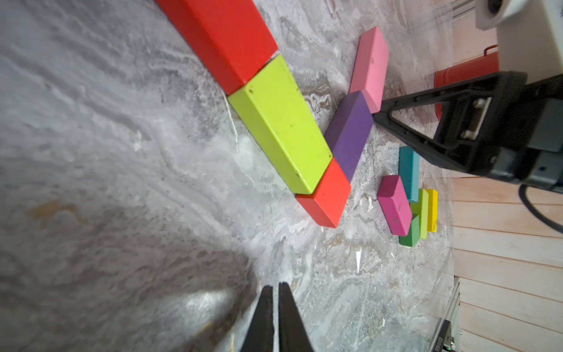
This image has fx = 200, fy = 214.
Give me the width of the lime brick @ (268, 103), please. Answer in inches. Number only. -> 1.2
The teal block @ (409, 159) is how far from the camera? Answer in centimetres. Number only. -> 22.7
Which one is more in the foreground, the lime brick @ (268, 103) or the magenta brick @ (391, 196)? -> lime brick
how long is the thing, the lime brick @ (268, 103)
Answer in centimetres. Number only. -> 5.8
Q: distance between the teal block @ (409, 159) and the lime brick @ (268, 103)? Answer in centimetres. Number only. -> 21.2
